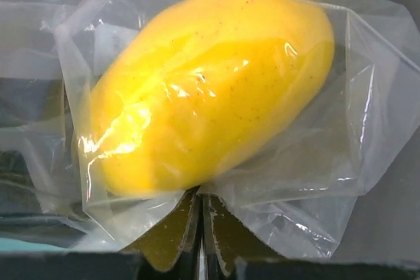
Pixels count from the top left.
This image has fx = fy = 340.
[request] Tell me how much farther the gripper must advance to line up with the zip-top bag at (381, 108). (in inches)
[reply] 0.3 in
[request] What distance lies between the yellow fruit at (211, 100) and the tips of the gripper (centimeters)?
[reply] 5.8 cm
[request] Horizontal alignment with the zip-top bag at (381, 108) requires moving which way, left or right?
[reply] right
